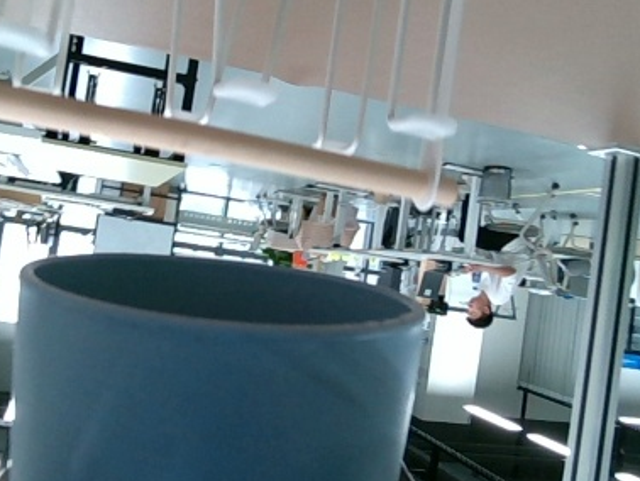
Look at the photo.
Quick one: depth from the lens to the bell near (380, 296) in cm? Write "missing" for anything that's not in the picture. missing
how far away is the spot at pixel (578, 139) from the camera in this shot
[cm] 88.4 cm.
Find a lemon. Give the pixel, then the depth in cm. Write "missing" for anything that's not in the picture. missing
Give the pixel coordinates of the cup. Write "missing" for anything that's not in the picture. (214, 439)
